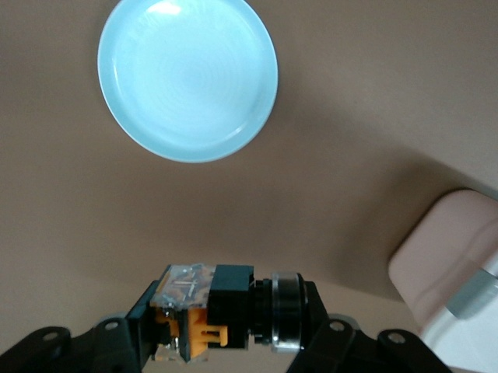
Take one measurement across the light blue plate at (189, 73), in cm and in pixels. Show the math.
True span ≈ 18.7 cm
Edges: (99, 81), (277, 81)
Span in pixels = 277 - 99 = 178 px
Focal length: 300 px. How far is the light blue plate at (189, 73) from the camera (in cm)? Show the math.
Distance = focal length × true span / span in pixels = 300 × 18.7 / 178 = 31.5 cm
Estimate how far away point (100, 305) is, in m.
0.468
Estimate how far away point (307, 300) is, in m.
0.133
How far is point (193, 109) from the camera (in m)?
0.346
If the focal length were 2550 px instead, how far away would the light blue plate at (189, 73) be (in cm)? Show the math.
Distance = focal length × true span / span in pixels = 2550 × 18.7 / 178 = 267.9 cm
